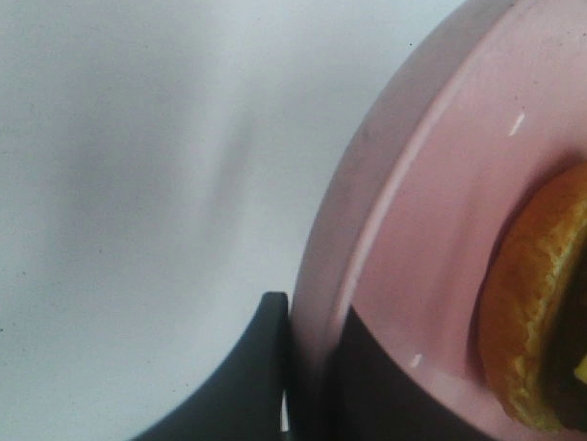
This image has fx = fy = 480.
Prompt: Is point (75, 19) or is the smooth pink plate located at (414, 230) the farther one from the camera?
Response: point (75, 19)

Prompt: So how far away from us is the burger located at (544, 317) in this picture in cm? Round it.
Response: 13 centimeters

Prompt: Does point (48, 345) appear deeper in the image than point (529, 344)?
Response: yes

